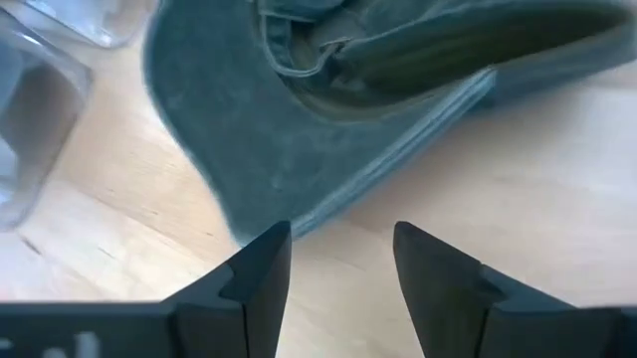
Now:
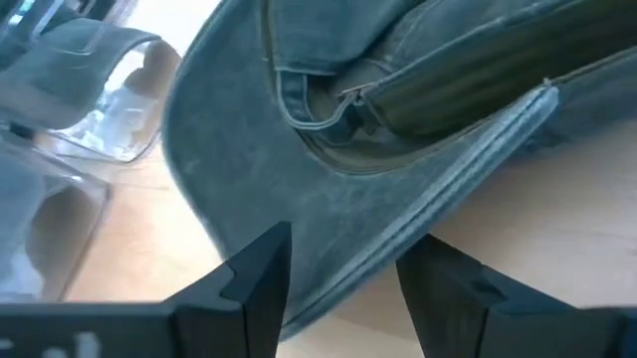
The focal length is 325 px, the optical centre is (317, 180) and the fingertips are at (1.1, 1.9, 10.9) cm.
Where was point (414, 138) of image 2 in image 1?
[385, 91]
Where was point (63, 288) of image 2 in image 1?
[47, 170]
